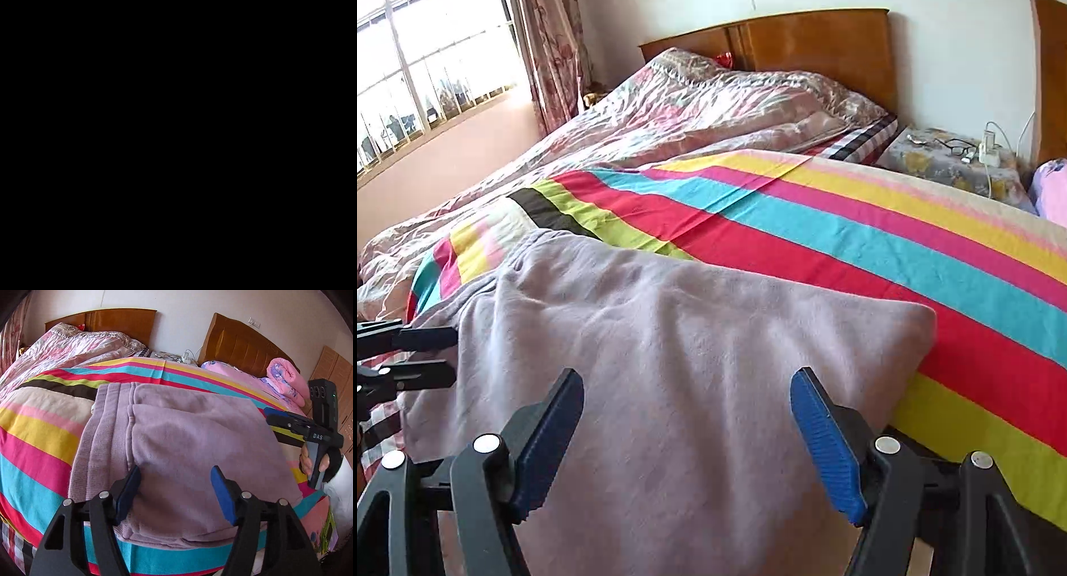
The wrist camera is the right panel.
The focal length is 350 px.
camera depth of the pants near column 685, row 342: 19 cm.
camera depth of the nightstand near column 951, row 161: 88 cm.
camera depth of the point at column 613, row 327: 21 cm.
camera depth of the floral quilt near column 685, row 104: 144 cm.
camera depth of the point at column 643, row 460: 15 cm.
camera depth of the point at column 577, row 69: 182 cm.
